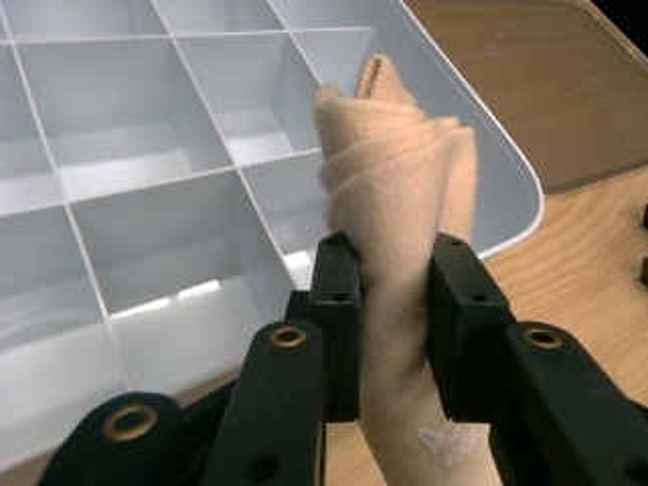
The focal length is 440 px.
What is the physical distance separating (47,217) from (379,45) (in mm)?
201

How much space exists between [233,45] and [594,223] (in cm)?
28.0

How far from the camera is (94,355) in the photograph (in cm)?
18.1

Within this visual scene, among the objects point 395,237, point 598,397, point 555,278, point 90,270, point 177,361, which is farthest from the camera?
point 555,278

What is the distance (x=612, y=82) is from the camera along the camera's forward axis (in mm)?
443

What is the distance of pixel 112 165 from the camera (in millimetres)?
227

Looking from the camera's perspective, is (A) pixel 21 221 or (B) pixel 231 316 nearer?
(A) pixel 21 221

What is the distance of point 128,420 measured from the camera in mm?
57

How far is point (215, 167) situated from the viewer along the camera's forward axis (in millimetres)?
203

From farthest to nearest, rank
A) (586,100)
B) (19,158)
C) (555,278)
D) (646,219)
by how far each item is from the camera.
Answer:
(586,100) → (646,219) → (555,278) → (19,158)

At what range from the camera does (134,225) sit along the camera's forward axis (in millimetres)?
180

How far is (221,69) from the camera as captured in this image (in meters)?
0.237

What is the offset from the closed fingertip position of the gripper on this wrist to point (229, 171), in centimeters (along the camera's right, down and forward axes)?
(-5.3, -3.6, 6.5)

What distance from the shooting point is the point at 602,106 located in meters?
0.411

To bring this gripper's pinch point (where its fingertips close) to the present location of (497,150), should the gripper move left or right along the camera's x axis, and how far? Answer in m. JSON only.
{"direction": "right", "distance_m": 0.070}

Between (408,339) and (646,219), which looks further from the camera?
(646,219)

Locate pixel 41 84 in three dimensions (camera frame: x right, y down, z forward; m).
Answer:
(-0.123, -0.070, 0.198)

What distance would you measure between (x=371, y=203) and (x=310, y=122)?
171mm

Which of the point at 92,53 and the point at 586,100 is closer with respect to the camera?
the point at 92,53

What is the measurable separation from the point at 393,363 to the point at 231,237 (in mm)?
139

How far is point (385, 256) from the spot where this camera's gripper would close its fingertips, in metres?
0.030

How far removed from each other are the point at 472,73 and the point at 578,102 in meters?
0.117

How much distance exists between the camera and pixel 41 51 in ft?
0.609

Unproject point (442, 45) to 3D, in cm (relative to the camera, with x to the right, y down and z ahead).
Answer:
(10.4, -17.3, 37.9)

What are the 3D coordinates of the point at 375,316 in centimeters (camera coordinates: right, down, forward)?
(1.0, 1.5, 8.8)

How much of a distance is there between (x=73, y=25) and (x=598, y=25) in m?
0.552

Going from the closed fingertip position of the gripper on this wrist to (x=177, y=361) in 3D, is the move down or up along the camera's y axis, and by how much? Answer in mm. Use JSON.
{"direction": "down", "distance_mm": 43}
